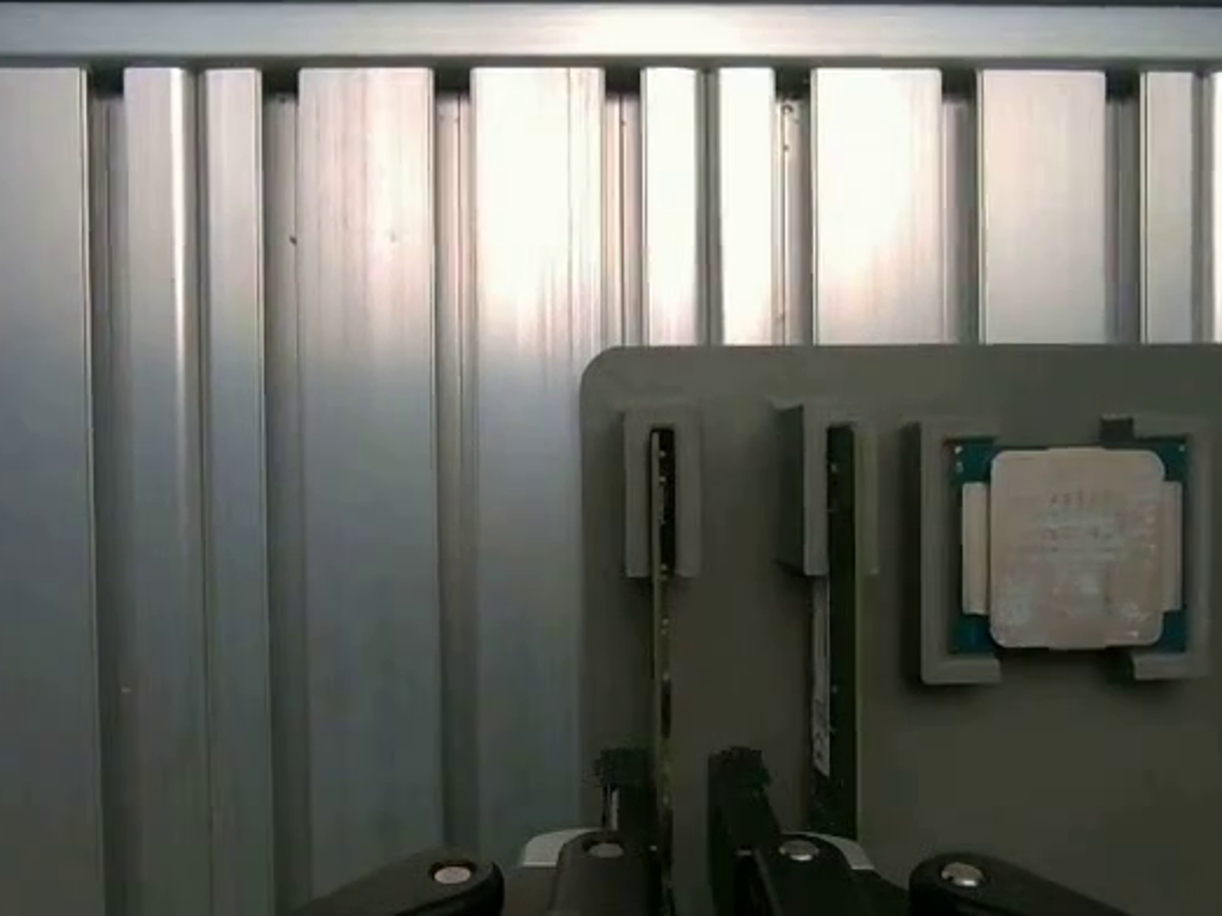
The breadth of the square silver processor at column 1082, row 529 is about four centimetres.
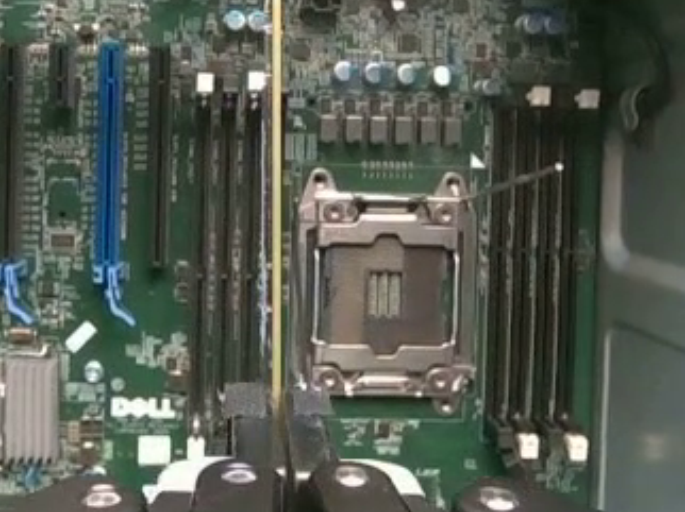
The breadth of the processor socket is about eight centimetres.
